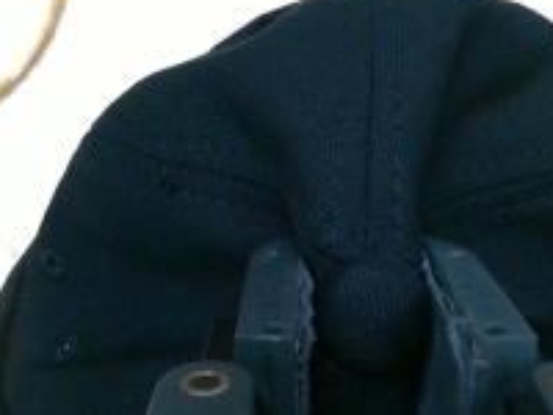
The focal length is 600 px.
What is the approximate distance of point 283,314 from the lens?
0.269 feet

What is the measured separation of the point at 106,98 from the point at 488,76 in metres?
0.18

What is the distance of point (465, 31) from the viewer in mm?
136

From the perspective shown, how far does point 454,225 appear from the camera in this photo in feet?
0.41

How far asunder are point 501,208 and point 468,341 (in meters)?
0.05

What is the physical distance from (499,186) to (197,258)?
2.58 inches

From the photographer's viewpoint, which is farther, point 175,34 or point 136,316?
point 175,34

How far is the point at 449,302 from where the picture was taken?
0.09 metres

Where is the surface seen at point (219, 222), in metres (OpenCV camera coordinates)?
(-0.012, 0.003, 0.127)

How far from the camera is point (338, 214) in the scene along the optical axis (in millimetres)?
104

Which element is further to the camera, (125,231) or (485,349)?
(125,231)

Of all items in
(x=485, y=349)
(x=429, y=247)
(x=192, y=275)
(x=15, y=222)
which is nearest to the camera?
(x=485, y=349)

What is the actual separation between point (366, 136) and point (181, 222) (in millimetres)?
44

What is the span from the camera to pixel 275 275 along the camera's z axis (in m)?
0.10

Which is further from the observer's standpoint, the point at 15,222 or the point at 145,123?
the point at 15,222

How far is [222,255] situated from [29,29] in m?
0.20

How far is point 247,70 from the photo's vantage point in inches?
5.17

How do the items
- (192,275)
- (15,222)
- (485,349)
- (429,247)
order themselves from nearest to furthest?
(485,349)
(429,247)
(192,275)
(15,222)

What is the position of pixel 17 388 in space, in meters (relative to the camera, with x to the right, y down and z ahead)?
(-0.061, 0.043, 0.143)

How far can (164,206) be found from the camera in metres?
0.13

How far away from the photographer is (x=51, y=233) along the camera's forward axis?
0.14 m

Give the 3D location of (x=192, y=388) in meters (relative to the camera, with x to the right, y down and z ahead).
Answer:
(-0.010, 0.022, 0.071)

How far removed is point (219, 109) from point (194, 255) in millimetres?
32
